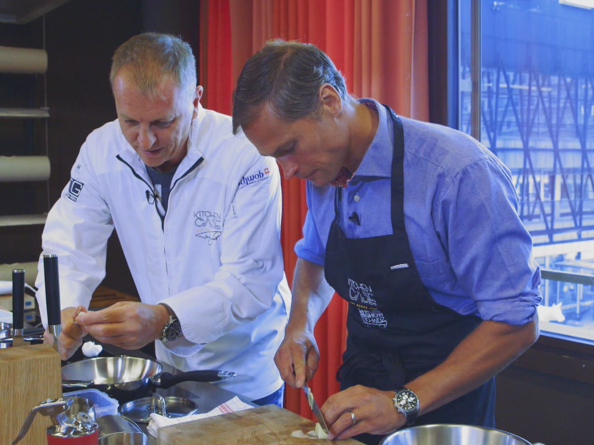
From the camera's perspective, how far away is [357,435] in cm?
150

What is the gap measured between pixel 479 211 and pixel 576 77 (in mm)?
1536

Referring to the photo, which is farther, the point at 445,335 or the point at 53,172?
the point at 53,172

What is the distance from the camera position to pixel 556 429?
2493mm

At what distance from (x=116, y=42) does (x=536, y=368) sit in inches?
128

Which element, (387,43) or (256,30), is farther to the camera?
(256,30)

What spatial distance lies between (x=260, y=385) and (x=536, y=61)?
5.64 ft

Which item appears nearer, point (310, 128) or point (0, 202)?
point (310, 128)

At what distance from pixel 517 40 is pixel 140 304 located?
6.45 ft

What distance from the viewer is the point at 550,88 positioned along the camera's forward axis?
2.66m

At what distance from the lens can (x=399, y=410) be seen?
1313 millimetres

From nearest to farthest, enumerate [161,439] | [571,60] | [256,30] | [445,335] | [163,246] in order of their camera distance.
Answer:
[161,439]
[445,335]
[163,246]
[571,60]
[256,30]

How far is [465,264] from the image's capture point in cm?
137

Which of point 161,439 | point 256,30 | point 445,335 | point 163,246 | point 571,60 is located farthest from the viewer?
point 256,30

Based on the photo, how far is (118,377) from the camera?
1.68 m

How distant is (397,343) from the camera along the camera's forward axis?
1550 mm

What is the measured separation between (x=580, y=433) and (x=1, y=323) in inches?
80.0

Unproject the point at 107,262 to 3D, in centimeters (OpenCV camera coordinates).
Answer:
(-127, 27, 448)

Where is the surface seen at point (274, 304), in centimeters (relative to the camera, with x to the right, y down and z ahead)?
(-7, 26, 209)

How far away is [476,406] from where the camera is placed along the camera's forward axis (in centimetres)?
156

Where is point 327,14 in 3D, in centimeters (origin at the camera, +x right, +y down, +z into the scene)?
(14, -96, 309)

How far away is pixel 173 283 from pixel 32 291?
1382 mm

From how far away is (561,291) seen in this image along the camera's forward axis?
2.69 m
